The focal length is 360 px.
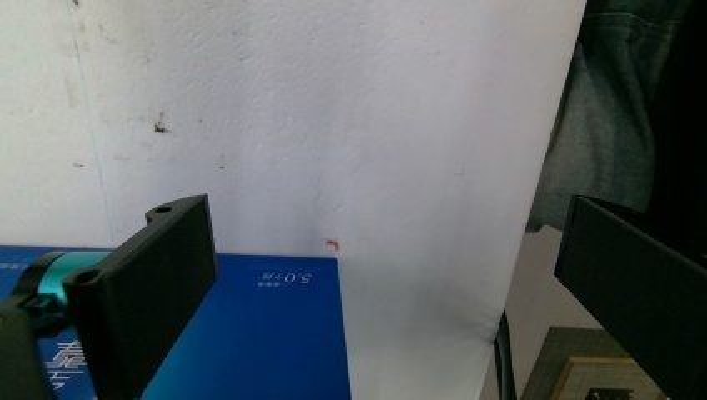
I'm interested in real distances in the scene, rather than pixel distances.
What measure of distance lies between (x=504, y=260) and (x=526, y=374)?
1.225 metres

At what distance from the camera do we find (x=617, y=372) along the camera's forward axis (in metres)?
1.260

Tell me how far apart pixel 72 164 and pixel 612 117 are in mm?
413

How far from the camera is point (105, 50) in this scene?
0.204 m

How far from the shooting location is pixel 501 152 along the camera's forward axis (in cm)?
24.7

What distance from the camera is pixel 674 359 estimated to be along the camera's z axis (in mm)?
66

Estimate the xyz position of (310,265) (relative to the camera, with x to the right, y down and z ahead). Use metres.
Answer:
(-0.030, 0.045, 0.250)

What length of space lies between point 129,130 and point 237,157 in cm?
6.6

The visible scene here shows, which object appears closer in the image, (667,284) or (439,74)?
(667,284)

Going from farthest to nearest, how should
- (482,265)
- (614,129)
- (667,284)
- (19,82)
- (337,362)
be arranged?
1. (614,129)
2. (482,265)
3. (19,82)
4. (337,362)
5. (667,284)

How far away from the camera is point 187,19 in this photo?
0.203m

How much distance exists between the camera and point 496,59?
0.226 m

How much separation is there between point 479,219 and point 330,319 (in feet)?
0.432

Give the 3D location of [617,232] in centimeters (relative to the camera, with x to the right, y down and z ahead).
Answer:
(5.7, 0.7, 7.8)

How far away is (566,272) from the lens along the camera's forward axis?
95mm

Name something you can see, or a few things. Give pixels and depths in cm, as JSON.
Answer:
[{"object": "blue box", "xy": [267, 332], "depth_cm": 18.8}, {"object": "white sheet", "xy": [334, 125], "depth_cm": 23.1}]

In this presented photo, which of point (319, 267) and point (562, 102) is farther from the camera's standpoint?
point (562, 102)

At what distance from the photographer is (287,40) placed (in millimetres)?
211
